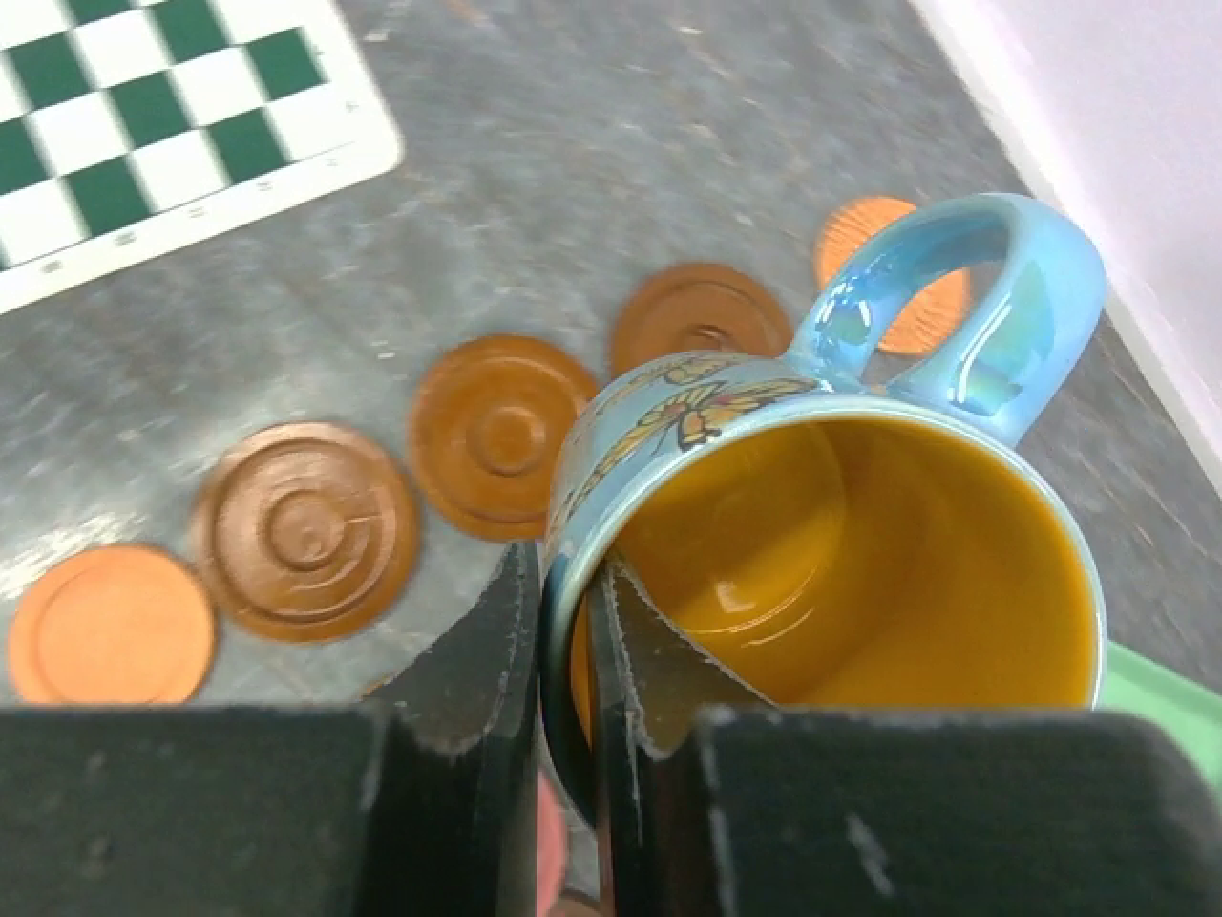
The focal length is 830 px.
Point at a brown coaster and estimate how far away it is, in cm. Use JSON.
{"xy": [302, 530], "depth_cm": 40.9}
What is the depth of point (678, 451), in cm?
11.4
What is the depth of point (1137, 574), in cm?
50.2
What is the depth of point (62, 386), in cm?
40.4
